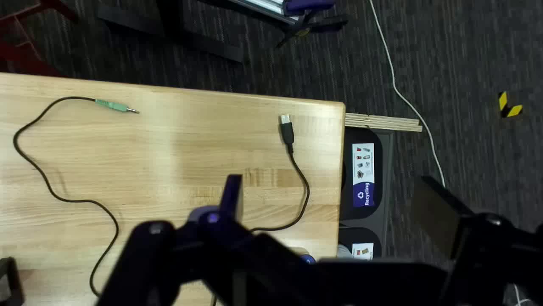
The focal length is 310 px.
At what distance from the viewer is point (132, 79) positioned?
1.331 metres

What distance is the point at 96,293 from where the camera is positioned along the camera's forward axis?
1.314 ft

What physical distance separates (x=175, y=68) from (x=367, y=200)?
0.976 m

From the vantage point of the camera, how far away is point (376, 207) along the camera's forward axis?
3.251 feet

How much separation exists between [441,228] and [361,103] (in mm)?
1525

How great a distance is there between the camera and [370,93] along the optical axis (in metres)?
1.595

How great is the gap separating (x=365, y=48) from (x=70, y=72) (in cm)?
134.9

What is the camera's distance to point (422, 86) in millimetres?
1657

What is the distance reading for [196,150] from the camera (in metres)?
0.422

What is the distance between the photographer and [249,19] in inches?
56.72

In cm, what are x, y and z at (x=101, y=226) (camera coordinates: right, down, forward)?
(-21.9, 9.4, 39.9)

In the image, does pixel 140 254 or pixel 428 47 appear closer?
pixel 140 254

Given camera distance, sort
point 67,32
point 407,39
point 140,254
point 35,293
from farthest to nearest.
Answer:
1. point 407,39
2. point 67,32
3. point 35,293
4. point 140,254

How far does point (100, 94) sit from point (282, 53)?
1.193 m

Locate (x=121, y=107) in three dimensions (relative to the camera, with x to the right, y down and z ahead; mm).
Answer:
(-190, -58, 394)

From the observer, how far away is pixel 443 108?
1.689 m

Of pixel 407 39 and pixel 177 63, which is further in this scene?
pixel 407 39

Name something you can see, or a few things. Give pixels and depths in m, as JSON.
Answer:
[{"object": "carpet", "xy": [444, 64], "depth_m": 1.683}, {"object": "usb plug", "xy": [286, 133], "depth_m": 0.443}]
